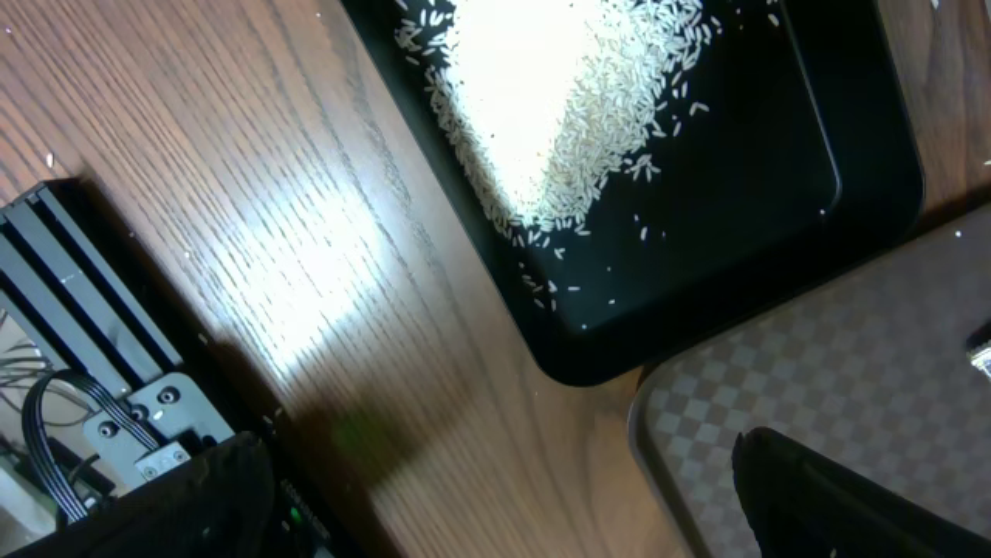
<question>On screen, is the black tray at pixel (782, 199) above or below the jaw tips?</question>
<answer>Above</answer>
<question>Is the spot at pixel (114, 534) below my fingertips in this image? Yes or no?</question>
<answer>Yes</answer>
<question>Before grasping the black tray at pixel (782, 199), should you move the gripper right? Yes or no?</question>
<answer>Yes</answer>
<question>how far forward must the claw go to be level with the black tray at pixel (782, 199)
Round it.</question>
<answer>Around 0.17 meters</answer>
